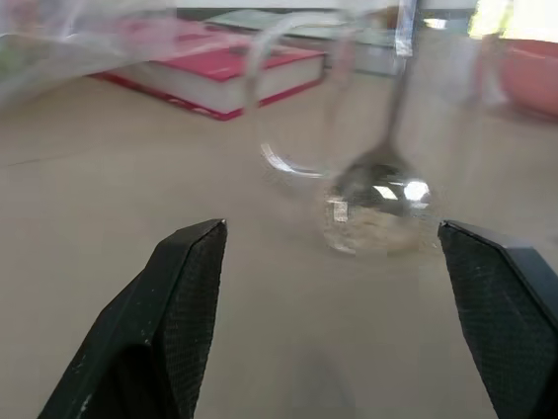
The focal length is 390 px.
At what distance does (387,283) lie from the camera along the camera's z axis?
6.05 inches

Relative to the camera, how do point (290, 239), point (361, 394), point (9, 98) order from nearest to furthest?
point (361, 394)
point (290, 239)
point (9, 98)

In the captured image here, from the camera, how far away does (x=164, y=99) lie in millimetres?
319

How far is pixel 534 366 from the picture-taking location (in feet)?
0.203

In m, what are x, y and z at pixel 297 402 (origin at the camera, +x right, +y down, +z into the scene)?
(0.005, 0.052, 0.105)

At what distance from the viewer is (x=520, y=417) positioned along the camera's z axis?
0.065 metres

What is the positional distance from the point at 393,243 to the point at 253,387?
0.101 m

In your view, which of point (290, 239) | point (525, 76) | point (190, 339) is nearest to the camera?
point (190, 339)

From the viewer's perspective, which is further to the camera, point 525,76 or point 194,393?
point 525,76

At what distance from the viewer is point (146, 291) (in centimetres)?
6.6

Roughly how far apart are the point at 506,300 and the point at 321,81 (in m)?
0.367

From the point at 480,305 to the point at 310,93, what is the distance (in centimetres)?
32.1

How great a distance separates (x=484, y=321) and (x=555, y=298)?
0.017m

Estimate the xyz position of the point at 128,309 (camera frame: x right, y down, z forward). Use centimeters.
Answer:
(-2.4, 1.6, 6.3)

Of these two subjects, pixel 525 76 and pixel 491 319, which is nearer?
pixel 491 319

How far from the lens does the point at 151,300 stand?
0.065m

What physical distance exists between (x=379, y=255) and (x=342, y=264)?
1.9 centimetres

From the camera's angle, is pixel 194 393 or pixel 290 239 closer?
pixel 194 393

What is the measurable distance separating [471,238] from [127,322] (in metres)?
0.071

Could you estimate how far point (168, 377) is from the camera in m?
0.063

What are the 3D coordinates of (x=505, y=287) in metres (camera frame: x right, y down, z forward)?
(0.042, 0.014, 0.070)

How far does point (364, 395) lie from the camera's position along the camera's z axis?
0.109m

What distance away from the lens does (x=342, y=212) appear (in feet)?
0.616
